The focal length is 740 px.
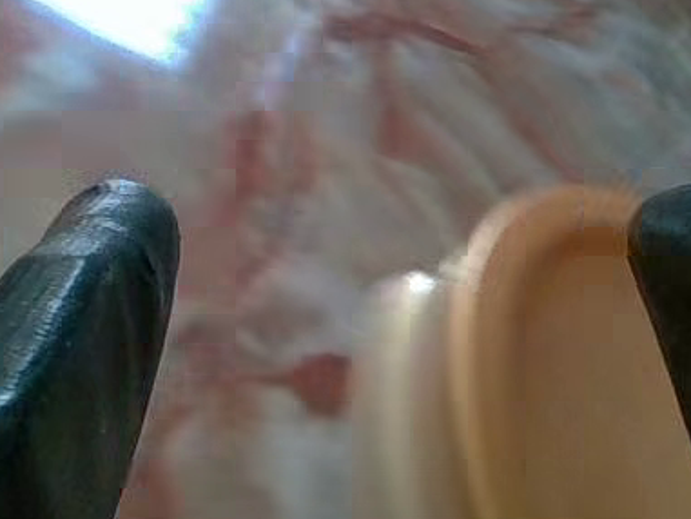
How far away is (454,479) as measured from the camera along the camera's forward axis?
100 millimetres

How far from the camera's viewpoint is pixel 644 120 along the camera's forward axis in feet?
1.168

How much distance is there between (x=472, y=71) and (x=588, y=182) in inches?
2.49

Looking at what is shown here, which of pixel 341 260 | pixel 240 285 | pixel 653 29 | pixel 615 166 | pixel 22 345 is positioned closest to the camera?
pixel 22 345

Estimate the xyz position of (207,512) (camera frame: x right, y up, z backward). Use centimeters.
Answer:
(-2.4, -4.4, -13.3)

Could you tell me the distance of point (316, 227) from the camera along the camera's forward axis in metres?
0.190

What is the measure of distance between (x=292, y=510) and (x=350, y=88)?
14.0 cm

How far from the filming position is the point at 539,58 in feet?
1.090

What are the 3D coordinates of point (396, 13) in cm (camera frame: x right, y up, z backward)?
(2.0, 9.8, -28.4)

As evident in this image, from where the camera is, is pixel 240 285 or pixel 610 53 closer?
pixel 240 285

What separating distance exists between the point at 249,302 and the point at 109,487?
0.286 feet

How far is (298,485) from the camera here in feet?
0.474

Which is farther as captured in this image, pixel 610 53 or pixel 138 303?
pixel 610 53

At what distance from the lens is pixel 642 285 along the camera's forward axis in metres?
0.097

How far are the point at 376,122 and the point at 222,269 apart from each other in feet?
0.291

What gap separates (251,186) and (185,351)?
52 mm

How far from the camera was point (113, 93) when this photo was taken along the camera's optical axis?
0.589ft

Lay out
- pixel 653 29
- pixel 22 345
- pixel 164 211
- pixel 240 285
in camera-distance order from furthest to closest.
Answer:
pixel 653 29 > pixel 240 285 > pixel 164 211 > pixel 22 345

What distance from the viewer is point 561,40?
362mm

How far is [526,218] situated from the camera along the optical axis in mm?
122

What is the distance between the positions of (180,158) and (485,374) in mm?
103

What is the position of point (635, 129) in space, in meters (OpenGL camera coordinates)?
(0.138, 0.062, -0.342)
